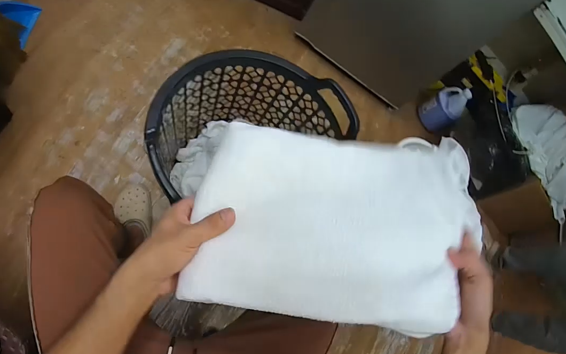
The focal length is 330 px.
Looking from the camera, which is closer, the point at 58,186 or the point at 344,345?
the point at 58,186

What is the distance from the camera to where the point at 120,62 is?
0.980 metres

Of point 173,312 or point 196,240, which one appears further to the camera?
point 173,312

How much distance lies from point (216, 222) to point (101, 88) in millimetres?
864

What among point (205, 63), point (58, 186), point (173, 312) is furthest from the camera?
point (173, 312)

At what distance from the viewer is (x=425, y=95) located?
1.341m

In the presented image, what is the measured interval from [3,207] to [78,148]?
31.3 centimetres

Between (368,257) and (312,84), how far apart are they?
55.6cm

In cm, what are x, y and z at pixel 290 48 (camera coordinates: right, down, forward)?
(5.3, -51.0, 123.8)

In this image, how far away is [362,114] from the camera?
4.285 ft

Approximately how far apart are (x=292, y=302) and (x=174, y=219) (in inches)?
5.97

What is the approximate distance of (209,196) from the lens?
1.147 feet

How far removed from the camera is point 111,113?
0.927 m

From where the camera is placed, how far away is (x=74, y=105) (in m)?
0.878

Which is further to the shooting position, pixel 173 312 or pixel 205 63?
pixel 173 312

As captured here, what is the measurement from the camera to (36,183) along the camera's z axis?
77.4 cm

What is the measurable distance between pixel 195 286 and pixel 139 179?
662 mm

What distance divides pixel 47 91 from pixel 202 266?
3.164ft

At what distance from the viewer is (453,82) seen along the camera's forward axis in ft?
4.202

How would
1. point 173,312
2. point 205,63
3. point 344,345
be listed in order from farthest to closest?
point 344,345, point 173,312, point 205,63

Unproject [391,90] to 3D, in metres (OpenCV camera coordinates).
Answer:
(0.478, -0.372, 1.319)

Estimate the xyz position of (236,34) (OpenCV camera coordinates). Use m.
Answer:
(-0.152, -0.561, 1.194)

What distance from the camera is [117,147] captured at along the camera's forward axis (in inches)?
35.50
